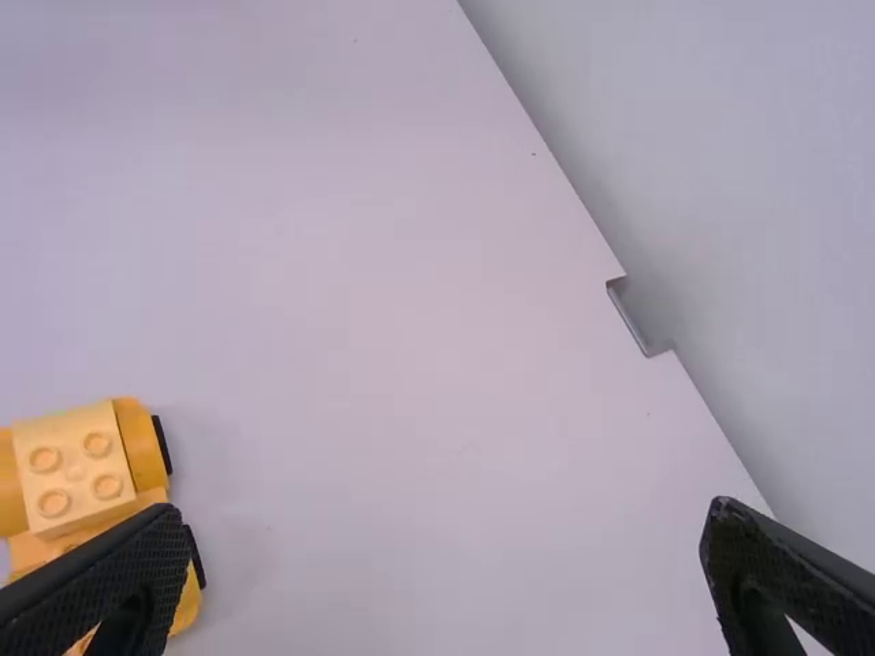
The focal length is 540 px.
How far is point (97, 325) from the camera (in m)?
0.25
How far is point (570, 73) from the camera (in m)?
0.45
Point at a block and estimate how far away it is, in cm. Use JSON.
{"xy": [74, 472], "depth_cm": 18.8}
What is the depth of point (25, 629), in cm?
6.1
